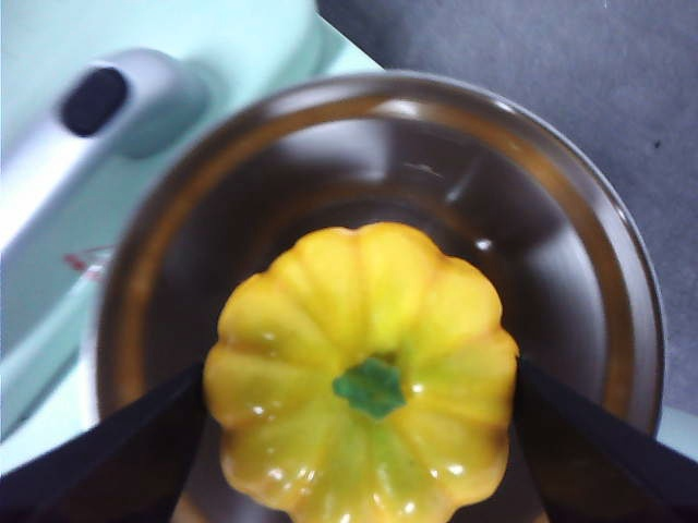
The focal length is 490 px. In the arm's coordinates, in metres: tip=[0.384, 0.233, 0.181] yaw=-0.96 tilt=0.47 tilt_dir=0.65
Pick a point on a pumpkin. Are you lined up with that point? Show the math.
Pumpkin: at (364, 367)
Spot straight below the gripper: (361, 377)
Error right in the picture: about 0.001 m
Error up in the picture: about 0.004 m
Picture right, in the arm's axes = (cos(yaw), sin(yaw)) = (cos(-0.96), sin(-0.96)) = (0.574, -0.819)
Picture up, in the arm's axes = (-sin(yaw), cos(yaw)) = (0.819, 0.574)
Move = error right * picture right + error up * picture up = 0.001 * (0.574, -0.819) + 0.004 * (0.819, 0.574) = (0.004, 0.001) m
Goal = tip + move = (0.384, 0.233) + (0.004, 0.001) = (0.388, 0.234) m
Distance to move = sqrt(0.004^2 + 0.001^2) = 0.004 m
Lined up (within 0.02 m)? 0.004 < 0.02, so yes
